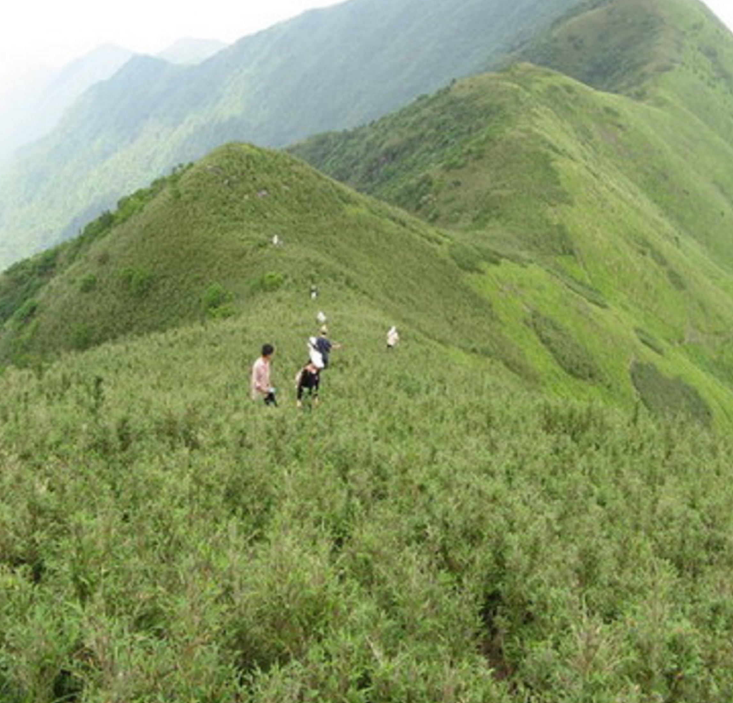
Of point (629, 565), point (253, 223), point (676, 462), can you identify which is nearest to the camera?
point (629, 565)

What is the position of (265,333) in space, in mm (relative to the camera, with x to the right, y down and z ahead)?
(-4613, -843, 26462)

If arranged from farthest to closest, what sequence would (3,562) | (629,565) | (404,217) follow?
(404,217) → (629,565) → (3,562)

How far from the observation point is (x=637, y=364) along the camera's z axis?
218 ft

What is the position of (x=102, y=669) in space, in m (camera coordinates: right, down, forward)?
(-2.06, 2.48, 4.60)

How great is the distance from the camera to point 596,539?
8.68 metres

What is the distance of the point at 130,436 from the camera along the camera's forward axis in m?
11.0

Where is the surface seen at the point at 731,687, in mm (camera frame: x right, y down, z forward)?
(3565, 3283, 5684)

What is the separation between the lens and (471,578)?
24.2 ft

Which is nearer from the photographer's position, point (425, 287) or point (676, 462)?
point (676, 462)

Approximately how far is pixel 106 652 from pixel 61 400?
11.1 m

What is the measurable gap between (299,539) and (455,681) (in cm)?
285

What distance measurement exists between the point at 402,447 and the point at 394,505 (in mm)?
2746

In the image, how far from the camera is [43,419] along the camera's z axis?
1086cm

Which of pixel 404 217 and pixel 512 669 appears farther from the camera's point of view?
pixel 404 217

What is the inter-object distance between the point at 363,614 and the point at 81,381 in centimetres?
1379

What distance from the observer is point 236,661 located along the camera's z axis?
17.6 feet

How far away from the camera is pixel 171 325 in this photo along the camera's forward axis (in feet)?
125

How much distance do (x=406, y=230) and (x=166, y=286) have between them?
2662 centimetres

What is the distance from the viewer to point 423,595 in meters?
6.35

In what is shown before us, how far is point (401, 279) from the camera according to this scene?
164 feet

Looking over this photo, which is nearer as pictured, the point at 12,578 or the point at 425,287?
the point at 12,578

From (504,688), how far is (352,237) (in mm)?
48208
